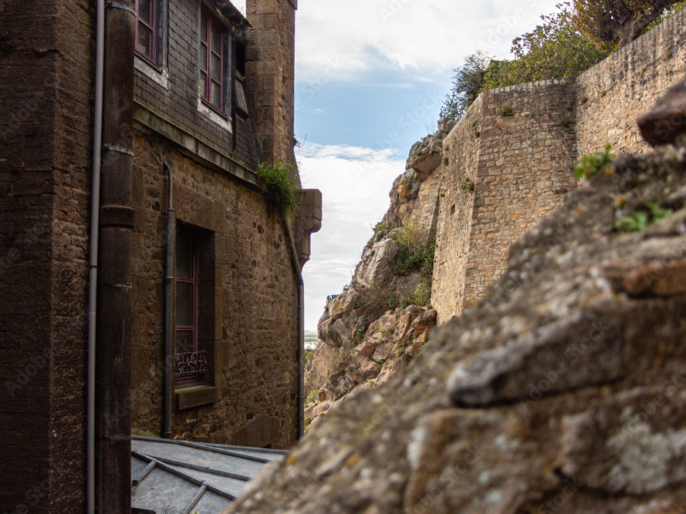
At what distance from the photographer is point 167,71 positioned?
669cm

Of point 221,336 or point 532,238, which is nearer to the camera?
point 532,238

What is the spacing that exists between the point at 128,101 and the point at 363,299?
15694 mm

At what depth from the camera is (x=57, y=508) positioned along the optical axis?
3.81 m

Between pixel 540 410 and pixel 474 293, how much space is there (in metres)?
13.7

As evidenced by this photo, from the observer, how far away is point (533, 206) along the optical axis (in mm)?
14452

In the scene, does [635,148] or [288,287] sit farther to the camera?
[635,148]

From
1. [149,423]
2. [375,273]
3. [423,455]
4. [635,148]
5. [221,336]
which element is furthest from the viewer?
[375,273]

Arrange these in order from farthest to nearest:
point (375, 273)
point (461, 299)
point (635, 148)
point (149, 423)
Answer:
point (375, 273) → point (461, 299) → point (635, 148) → point (149, 423)

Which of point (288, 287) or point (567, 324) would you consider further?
point (288, 287)

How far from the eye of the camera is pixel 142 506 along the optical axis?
4315mm

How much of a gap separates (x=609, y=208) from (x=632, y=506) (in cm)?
75

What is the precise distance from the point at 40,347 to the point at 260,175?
202 inches

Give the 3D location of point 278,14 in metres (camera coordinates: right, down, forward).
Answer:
(-1.02, -3.82, 9.42)

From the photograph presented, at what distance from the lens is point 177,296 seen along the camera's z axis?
6.89 metres

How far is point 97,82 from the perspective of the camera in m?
4.37

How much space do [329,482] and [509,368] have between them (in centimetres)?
49

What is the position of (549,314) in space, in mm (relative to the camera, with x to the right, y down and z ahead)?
(467, 131, 1353)

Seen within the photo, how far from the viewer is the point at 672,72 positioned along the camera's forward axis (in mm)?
11043

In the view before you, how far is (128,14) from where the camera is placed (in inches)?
182

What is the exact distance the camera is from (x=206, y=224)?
700cm

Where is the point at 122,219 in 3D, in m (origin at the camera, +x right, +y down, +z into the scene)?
(-1.61, -0.28, 4.37)

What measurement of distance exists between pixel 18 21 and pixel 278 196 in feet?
16.5
